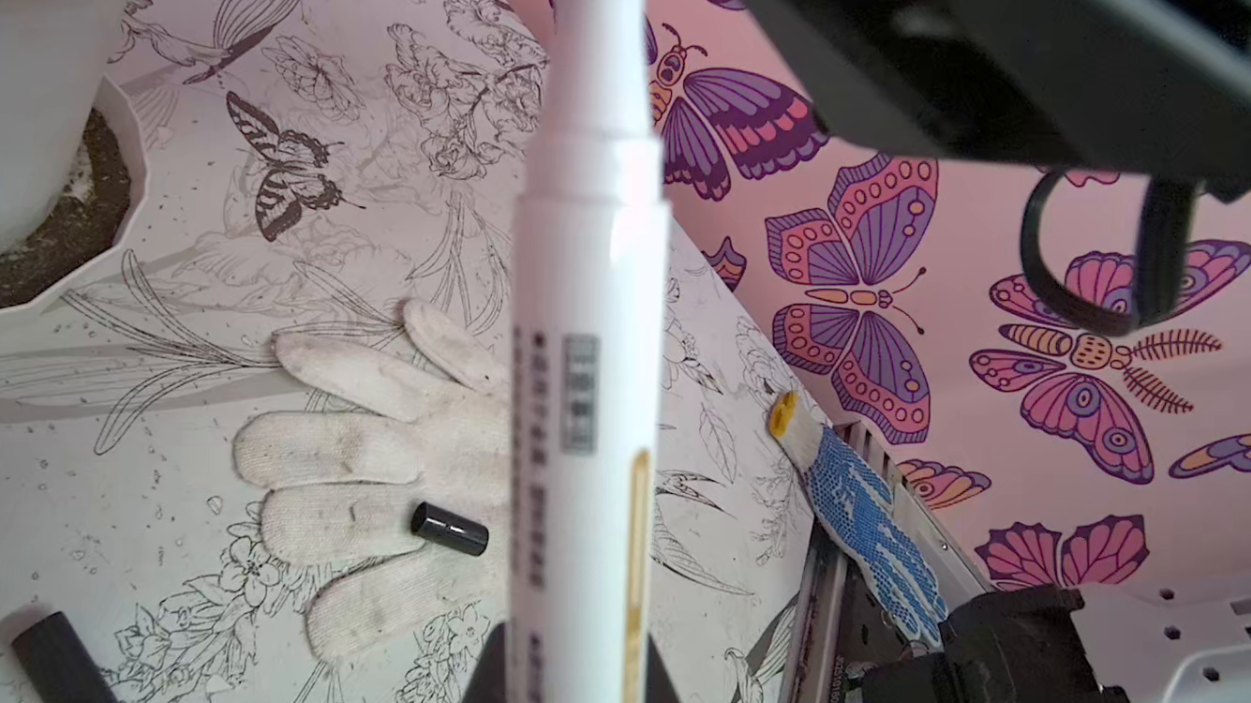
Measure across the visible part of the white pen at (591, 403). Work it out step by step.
Real size ≈ 1.1 cm
Edges: (514, 399), (659, 407)
Size in pixels = √((659 - 514)² + (407 - 399)²) = 145 px
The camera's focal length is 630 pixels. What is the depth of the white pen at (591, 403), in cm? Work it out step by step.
Depth = focal length · real size / size in pixels = 630 · 1.1 / 145 = 4.8 cm
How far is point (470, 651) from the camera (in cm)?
27.6
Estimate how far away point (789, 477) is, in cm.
52.6
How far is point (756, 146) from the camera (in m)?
0.625
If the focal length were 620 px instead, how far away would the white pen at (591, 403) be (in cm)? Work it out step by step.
Depth = focal length · real size / size in pixels = 620 · 1.1 / 145 = 4.7 cm
